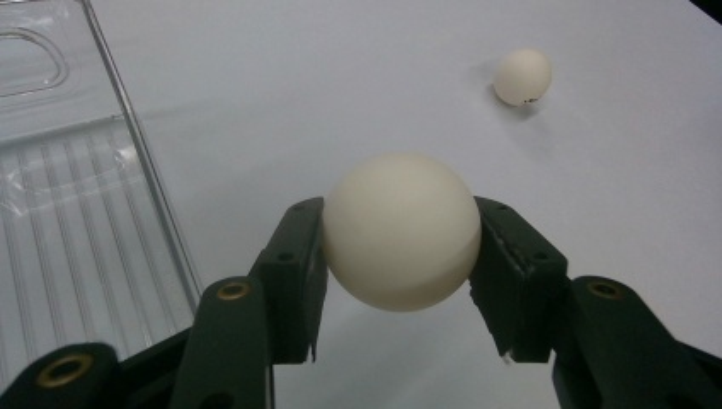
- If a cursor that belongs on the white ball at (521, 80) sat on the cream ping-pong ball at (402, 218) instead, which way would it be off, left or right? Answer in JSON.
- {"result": "left"}
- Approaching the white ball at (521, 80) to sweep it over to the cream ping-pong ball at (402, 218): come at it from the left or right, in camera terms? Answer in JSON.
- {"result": "right"}
